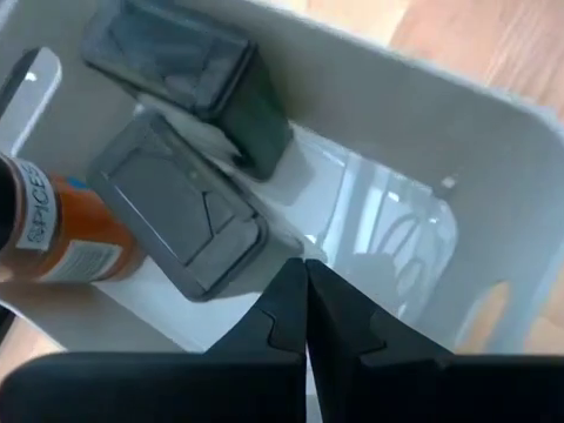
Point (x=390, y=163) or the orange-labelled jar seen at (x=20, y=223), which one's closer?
The orange-labelled jar seen at (x=20, y=223).
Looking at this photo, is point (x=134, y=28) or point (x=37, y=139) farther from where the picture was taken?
Point (x=37, y=139).
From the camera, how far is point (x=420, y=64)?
107 mm.
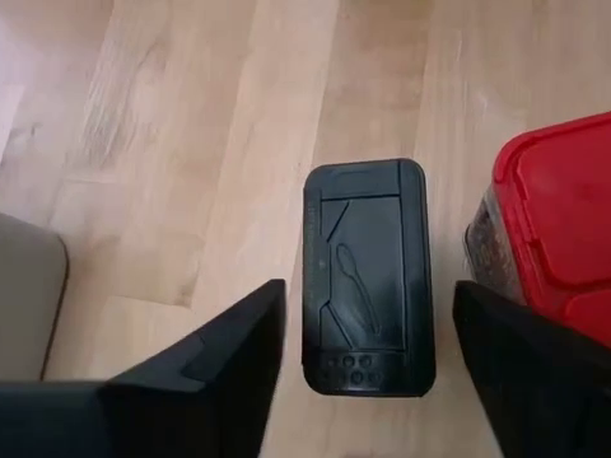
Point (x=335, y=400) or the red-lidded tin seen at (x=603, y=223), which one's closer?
The red-lidded tin seen at (x=603, y=223).
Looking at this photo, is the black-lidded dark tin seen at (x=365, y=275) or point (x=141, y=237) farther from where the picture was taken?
Point (x=141, y=237).
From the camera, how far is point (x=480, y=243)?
135 mm.
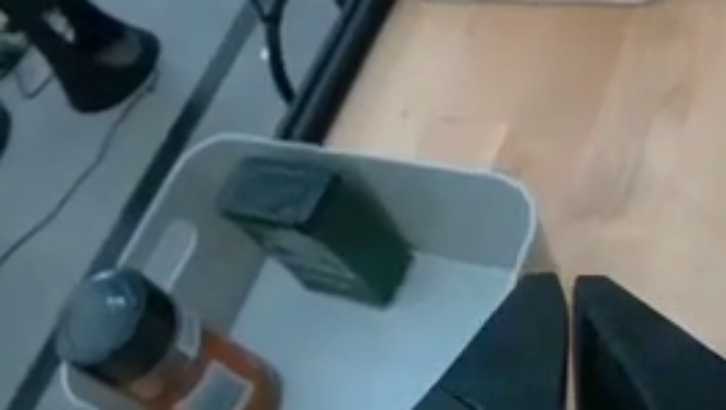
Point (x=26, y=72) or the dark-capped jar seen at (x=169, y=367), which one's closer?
The dark-capped jar seen at (x=169, y=367).
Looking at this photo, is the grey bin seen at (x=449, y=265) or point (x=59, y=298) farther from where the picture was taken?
Point (x=59, y=298).
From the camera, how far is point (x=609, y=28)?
469 mm.
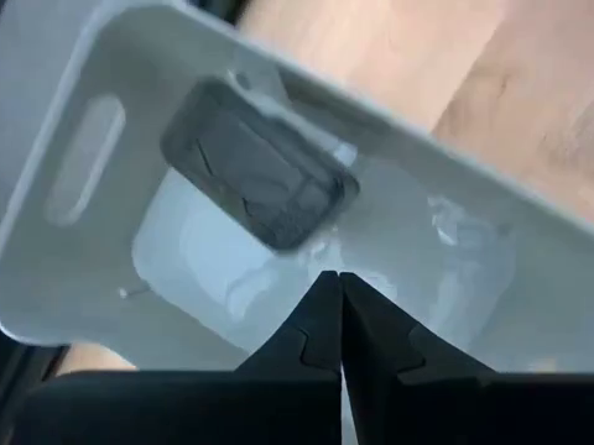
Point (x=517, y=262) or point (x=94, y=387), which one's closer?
Point (x=94, y=387).
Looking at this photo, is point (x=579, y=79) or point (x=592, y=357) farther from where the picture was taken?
Point (x=579, y=79).
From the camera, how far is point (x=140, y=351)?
175 mm.
